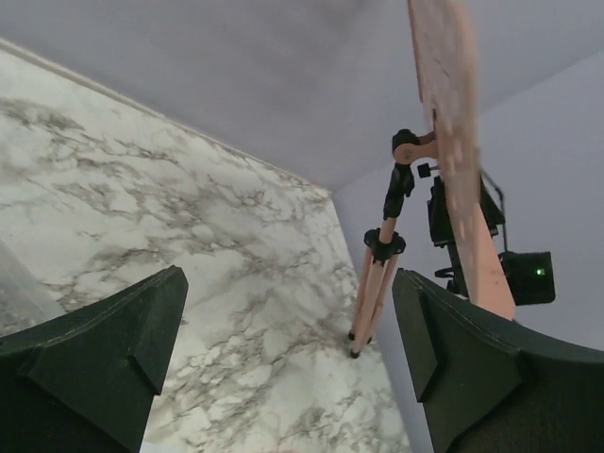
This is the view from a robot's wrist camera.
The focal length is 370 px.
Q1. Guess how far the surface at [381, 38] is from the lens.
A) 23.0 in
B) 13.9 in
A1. A)

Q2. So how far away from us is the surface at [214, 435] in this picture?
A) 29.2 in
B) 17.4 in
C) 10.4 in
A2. B)

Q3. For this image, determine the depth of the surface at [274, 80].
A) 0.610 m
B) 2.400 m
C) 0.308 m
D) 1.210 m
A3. A)

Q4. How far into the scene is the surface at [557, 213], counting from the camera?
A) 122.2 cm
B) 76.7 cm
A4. B)

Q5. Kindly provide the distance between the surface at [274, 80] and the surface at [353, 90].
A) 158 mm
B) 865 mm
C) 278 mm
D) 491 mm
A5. A)

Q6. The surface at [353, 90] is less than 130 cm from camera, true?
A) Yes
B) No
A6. A)

